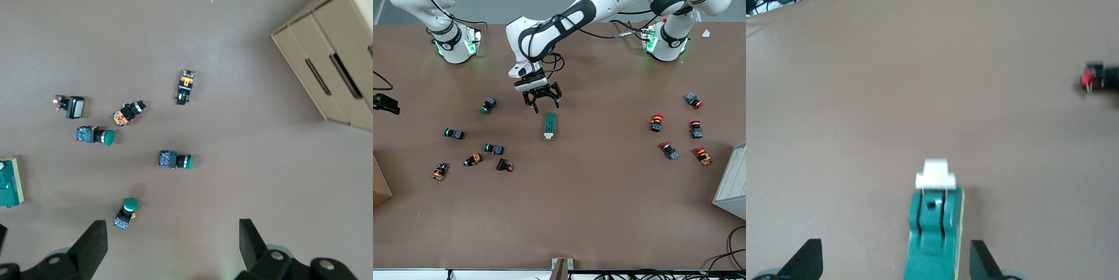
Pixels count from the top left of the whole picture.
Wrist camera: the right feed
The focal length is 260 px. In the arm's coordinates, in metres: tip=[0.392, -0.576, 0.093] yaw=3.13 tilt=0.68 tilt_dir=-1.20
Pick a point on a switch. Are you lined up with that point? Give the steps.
Switch: at (933, 251)
Where the gripper would land if lowered straight down: (924, 269)
Error right in the picture: about 0.009 m
Error up in the picture: about 0.013 m
Picture right, in the arm's axes = (cos(yaw), sin(yaw)) = (cos(3.13), sin(3.13)) = (-1.000, 0.012)
Picture up, in the arm's axes = (-sin(yaw), cos(yaw)) = (-0.012, -1.000)
Move = error right * picture right + error up * picture up = 0.009 * (-1.000, 0.012) + 0.013 * (-0.012, -1.000) = (-0.009, -0.013) m
Goal = tip + move = (0.392, -0.576) + (-0.009, -0.013) = (0.383, -0.589) m
Length of the move = sqrt((-0.009)^2 + (-0.013)^2) = 0.016 m
Lined up (within 0.02 m)? 0.016 < 0.02, so yes
